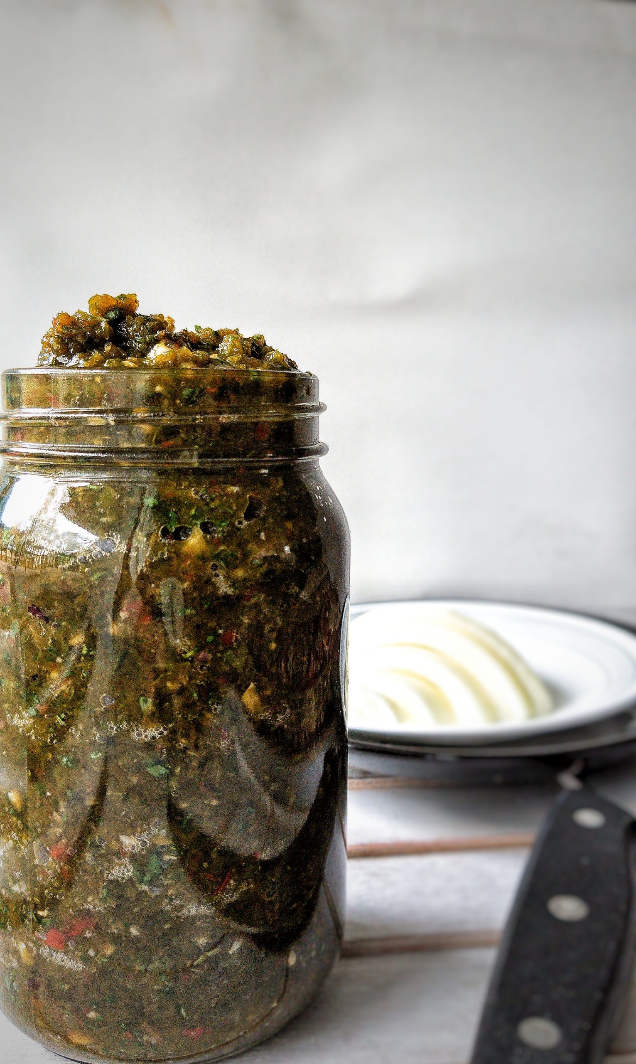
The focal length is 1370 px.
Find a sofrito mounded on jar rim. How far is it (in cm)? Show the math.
Pixel: (148, 341)
Edges: (46, 332), (297, 366)
Apparent size = √((297 - 46)² + (366 - 332)²) = 253 px
Physical size ≈ 6.8 cm
Depth = focal length × physical size / apparent size = 1370 × 6.8 / 253 = 36.8 cm
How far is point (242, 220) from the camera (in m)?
0.516
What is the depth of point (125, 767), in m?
0.349
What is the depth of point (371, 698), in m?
0.496
